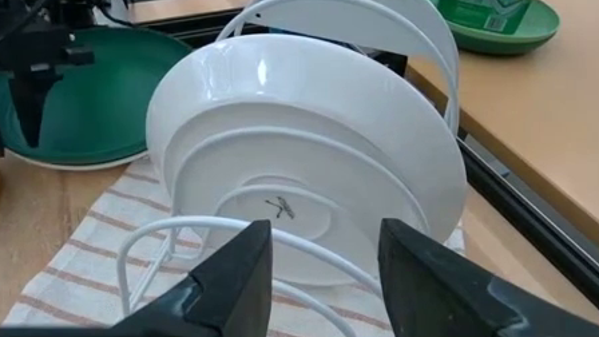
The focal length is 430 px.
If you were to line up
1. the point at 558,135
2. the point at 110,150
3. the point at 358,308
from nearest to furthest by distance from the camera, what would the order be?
the point at 358,308 → the point at 110,150 → the point at 558,135

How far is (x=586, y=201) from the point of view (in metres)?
0.471

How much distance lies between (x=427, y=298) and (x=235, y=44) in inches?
7.88

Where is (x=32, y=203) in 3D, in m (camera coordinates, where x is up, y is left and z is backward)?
(-0.036, 0.268, -0.423)

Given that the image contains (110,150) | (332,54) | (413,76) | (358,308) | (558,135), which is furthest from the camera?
(413,76)

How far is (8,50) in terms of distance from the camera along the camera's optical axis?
0.354m

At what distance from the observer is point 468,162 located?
49.1cm

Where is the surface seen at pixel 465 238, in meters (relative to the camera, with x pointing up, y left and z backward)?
(-0.069, -0.164, -0.426)

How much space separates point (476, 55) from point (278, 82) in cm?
57.2

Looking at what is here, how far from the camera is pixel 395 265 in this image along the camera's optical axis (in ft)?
0.308

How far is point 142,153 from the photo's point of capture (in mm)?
469

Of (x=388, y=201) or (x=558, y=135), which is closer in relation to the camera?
(x=388, y=201)

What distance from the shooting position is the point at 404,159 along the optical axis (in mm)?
242

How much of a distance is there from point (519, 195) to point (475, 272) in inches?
16.78

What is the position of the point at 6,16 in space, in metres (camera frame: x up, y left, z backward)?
(0.131, 0.253, -0.362)

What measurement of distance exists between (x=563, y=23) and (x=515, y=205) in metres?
0.551

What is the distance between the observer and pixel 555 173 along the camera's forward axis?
504mm

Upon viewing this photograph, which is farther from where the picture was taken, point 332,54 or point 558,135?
point 558,135

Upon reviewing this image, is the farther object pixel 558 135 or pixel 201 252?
pixel 558 135

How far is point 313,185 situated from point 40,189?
330 mm

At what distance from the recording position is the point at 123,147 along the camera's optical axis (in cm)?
45.4

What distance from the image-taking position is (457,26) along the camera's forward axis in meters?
0.704

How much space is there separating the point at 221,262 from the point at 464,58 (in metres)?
0.704
